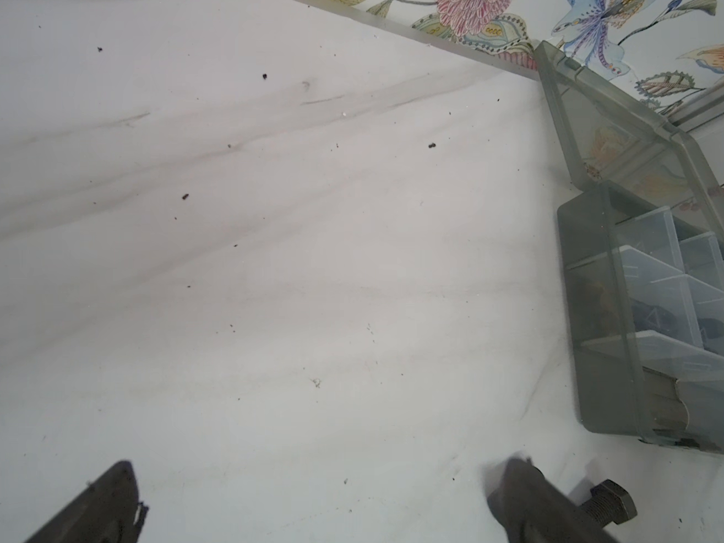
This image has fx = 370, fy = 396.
What's the distance from my viewpoint to the point at (306, 279) (meters)? Tell me briefly.
Close to 0.228m.
Kindly provide the distance between the point at (684, 18) and the point at (643, 70). In meters, please. Tell me briefly.
About 0.071m apart.
In three-dimensional space, how far apart are the point at (306, 279) and the point at (599, 403) (meters)? Tell me briefly.
approx 0.240m
Guess how far the point at (684, 18) is from the lens. In meters, please. Tell me briefly.
Around 0.485m.
What's the camera-distance offset of the point at (643, 70) beyond the point at (599, 403) (meters)? Tell me briefly.
Roughly 0.253m farther from the camera.
Estimate depth: the point at (408, 422). In meters, please. Tell me briefly.
Close to 0.235m.
